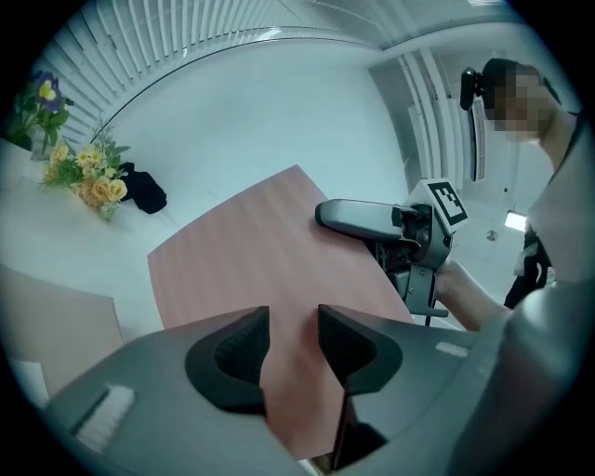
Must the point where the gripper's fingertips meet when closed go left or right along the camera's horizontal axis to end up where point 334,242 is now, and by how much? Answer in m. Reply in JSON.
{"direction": "right", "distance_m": 0.026}

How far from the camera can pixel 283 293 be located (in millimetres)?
115

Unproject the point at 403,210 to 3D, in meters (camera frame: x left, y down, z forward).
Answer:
(-0.100, -0.024, 0.115)

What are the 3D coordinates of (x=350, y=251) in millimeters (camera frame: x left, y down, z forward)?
(-49, 15, 126)

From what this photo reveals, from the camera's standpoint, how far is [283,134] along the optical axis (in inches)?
23.44

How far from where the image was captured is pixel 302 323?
10.4 cm

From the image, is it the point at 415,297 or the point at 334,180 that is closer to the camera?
the point at 415,297

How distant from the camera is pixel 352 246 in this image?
128 millimetres

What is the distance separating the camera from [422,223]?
11.9cm

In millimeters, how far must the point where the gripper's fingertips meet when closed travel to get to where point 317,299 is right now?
8

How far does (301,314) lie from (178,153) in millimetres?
675

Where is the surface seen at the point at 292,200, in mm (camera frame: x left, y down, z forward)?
(6, -39, 150)

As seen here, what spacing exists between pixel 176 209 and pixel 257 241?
0.56 meters

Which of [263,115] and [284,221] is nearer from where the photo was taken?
[284,221]

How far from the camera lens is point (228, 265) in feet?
0.42

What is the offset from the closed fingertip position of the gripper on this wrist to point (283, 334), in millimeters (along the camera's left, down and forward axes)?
(20, 27, -9)

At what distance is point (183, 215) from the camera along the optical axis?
1.569 feet

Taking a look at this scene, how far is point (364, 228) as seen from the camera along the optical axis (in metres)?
0.11

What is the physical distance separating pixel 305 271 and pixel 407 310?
0.339 ft

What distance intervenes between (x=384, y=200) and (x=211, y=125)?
1.42 meters

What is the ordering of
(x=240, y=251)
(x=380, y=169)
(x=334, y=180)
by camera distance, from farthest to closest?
(x=380, y=169) → (x=334, y=180) → (x=240, y=251)

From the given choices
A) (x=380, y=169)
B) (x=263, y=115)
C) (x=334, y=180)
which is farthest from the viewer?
(x=380, y=169)

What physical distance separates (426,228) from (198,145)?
2.335 ft

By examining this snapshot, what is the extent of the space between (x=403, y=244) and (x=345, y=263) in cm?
7.6

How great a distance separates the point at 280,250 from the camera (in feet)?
0.43

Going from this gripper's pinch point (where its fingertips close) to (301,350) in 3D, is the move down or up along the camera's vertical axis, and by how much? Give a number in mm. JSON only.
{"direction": "down", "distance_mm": 43}

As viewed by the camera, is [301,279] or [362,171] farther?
[362,171]
